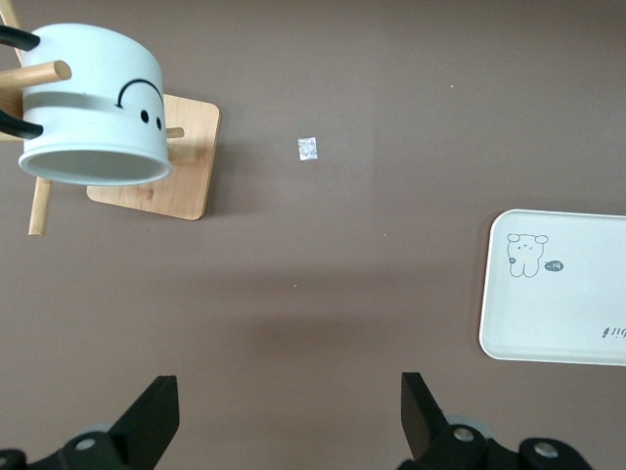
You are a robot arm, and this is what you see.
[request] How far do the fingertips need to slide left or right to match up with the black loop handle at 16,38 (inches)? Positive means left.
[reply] 6.4
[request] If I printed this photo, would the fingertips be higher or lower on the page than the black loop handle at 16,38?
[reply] lower
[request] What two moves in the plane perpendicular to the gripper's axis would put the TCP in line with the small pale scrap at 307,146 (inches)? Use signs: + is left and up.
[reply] 0.1, 6.2
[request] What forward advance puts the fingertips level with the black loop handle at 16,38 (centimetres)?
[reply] 6.8
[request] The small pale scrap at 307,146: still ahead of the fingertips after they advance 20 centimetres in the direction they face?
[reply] yes
